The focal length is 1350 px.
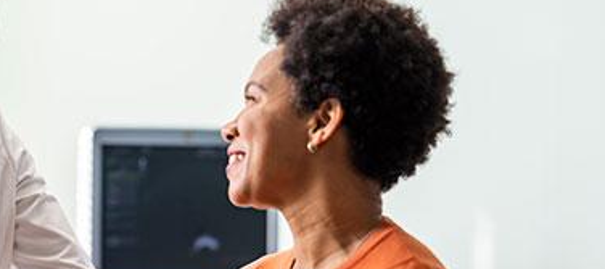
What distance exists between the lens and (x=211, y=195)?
108 inches

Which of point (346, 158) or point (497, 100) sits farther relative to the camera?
point (497, 100)

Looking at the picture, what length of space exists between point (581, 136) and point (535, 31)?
9.2 inches

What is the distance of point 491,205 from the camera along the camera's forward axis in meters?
2.83

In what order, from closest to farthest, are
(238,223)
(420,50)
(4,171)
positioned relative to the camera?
1. (420,50)
2. (4,171)
3. (238,223)

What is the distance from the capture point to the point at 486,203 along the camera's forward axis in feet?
9.30

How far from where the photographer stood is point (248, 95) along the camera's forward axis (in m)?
1.29

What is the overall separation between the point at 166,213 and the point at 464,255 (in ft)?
2.06

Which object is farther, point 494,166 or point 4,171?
point 494,166

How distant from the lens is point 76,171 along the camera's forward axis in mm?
3150

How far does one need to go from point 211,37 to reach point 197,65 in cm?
7

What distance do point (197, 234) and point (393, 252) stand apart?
1.62 m

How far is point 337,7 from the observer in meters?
1.23

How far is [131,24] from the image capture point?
3.11 meters

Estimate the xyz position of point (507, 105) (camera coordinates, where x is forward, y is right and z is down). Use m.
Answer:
(2.83, 0.42, -0.06)

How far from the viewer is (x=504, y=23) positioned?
112 inches

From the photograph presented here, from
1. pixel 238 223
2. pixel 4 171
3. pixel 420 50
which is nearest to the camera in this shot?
pixel 420 50

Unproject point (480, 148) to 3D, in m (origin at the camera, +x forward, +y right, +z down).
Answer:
(2.84, 0.37, 0.03)

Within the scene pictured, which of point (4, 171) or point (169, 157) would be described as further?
point (169, 157)

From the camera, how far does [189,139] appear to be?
9.07 feet

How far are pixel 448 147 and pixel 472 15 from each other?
0.92 feet

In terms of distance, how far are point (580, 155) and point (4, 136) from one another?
1406 millimetres

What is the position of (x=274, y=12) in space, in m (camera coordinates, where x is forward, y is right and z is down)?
(1.28, -0.03, -0.12)
